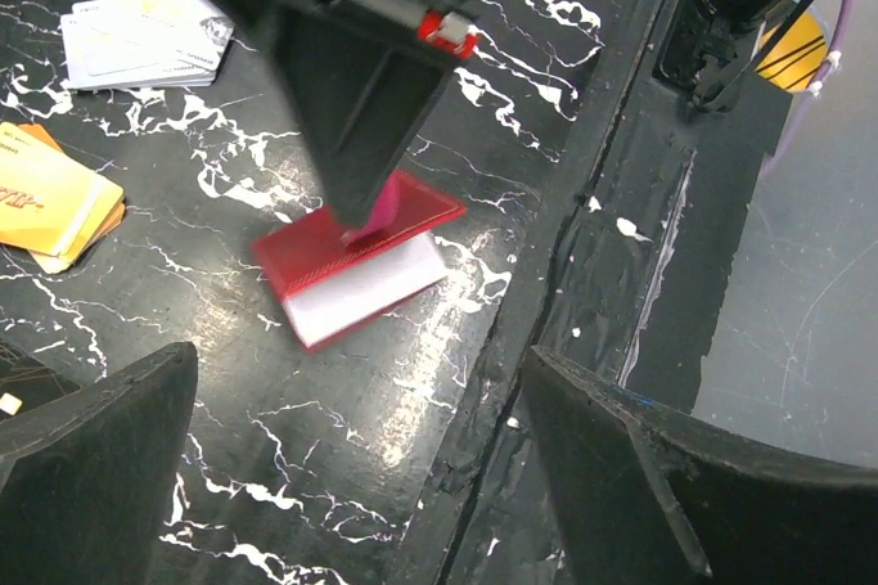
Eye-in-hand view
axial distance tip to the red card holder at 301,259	10.9 cm
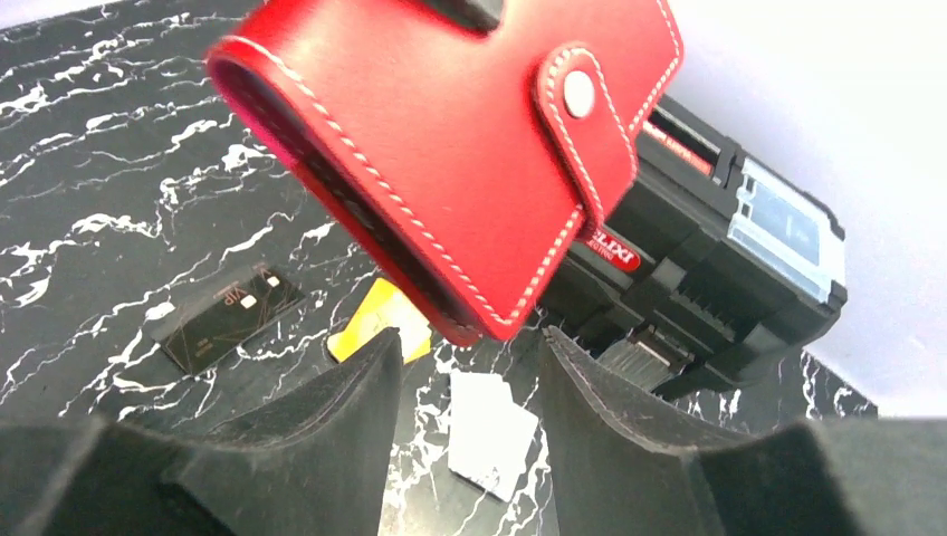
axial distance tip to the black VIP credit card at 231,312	16.9 cm
